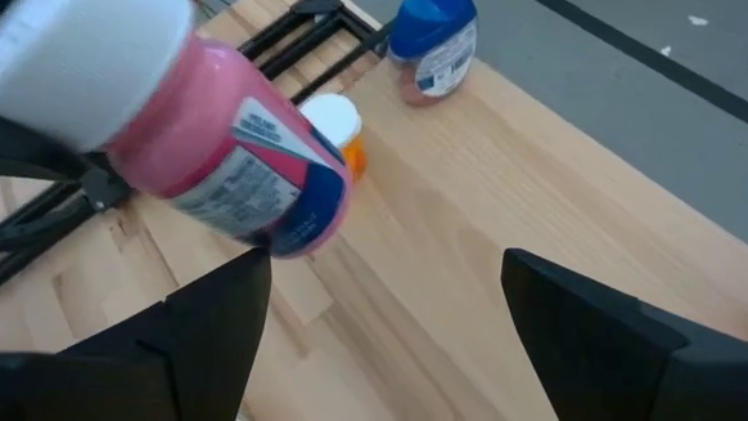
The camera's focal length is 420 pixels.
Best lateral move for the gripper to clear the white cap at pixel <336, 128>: right.
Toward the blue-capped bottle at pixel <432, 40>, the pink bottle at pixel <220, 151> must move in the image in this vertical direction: up.
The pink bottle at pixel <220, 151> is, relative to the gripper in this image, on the left.
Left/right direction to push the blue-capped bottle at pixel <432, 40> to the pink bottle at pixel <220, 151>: left.
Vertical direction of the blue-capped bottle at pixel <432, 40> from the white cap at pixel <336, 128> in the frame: up
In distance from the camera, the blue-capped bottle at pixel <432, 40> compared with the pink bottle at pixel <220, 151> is farther.
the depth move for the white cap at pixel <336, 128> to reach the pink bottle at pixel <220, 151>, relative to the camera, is closer
